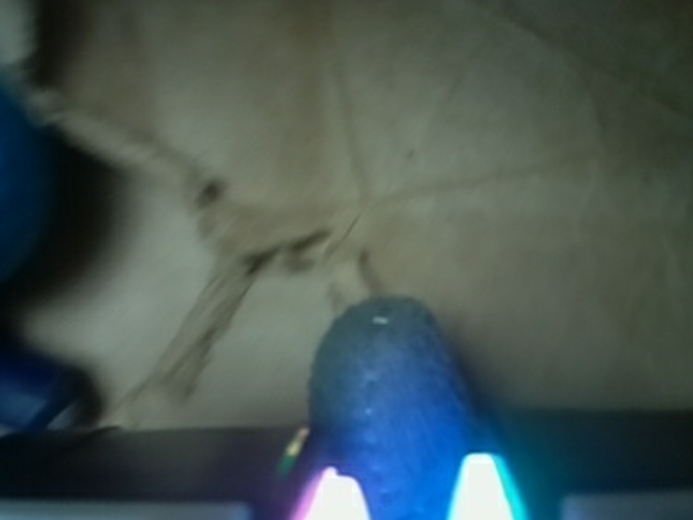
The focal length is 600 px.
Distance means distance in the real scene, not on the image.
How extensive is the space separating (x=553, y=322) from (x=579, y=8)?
0.050m

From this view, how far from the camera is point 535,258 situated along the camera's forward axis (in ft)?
0.298

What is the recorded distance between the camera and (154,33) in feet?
0.297

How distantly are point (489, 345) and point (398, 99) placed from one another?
0.041 metres

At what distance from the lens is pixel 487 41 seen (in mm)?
95

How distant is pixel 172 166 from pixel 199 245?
0.013m

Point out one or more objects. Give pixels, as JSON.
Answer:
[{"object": "animal", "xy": [383, 374]}]

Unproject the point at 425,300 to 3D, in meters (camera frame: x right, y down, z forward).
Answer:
(0.012, 0.006, 0.091)

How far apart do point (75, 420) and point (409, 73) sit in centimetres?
7.3

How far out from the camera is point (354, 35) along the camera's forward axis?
0.310 ft

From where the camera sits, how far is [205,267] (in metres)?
0.093

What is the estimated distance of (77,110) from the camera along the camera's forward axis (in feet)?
0.279

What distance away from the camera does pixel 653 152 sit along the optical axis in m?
0.092

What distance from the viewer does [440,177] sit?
3.66 inches

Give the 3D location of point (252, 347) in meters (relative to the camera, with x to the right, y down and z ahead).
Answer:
(-0.014, 0.013, 0.092)
